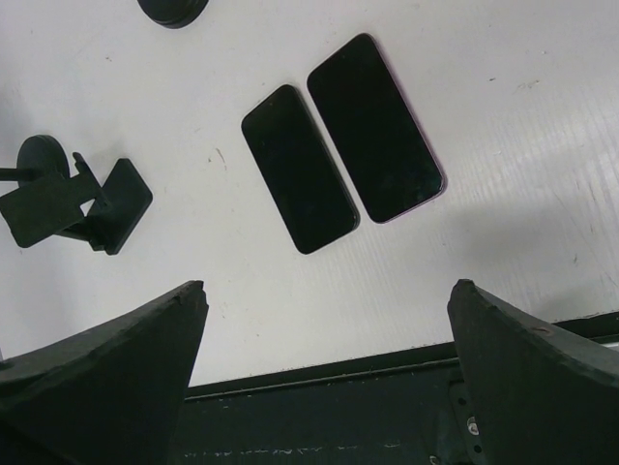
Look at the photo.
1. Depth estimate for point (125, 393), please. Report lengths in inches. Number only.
3.3
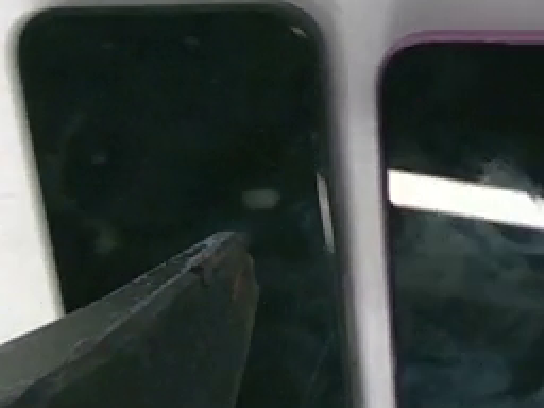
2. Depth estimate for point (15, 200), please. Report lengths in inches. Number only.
9.8
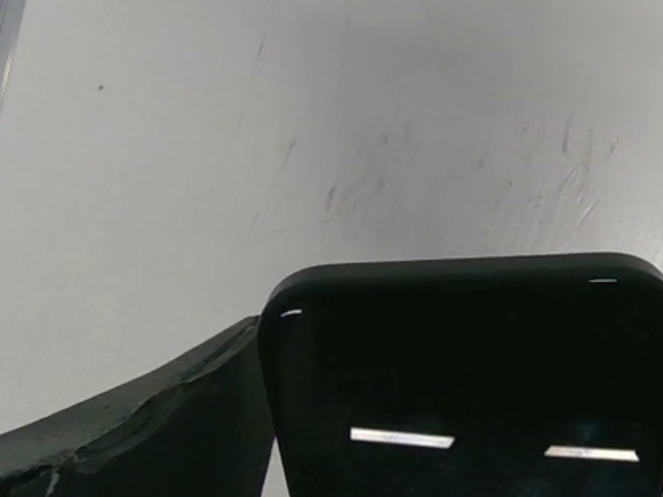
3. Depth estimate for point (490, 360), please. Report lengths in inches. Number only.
4.6
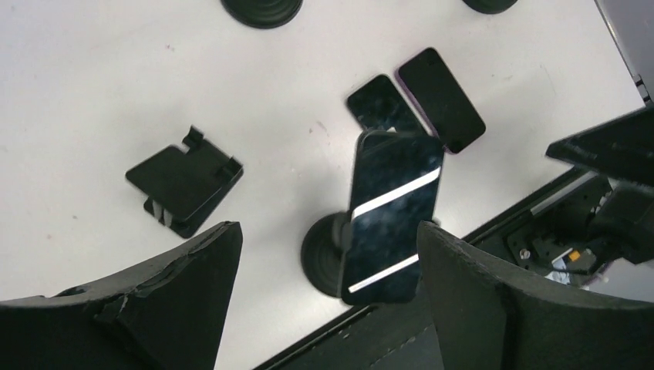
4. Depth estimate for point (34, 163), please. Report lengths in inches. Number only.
15.5
